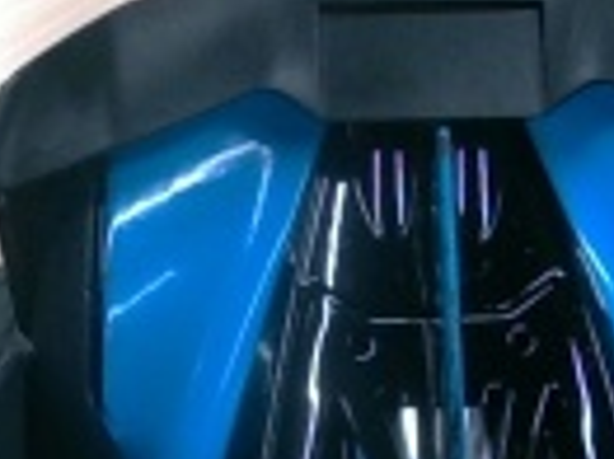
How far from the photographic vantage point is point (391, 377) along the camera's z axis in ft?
0.242

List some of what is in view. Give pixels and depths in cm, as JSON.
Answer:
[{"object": "car", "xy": [428, 395], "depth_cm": 7.3}]

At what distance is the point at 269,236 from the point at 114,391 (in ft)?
0.053

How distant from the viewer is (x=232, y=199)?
0.076 metres

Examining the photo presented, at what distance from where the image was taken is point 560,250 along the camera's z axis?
0.075m

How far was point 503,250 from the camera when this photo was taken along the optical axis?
0.247 ft

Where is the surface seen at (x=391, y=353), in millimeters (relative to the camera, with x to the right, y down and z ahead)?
(6, 9, 74)

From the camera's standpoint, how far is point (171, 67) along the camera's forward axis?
7.5cm

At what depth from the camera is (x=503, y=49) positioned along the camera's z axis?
77 mm

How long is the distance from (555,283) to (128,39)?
0.036 metres

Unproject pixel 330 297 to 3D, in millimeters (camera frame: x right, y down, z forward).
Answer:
(2, 5, 75)

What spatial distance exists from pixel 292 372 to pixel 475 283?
0.015 m

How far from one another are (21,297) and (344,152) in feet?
0.089

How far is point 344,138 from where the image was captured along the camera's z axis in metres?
0.079

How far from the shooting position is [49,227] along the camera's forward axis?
7.6 centimetres
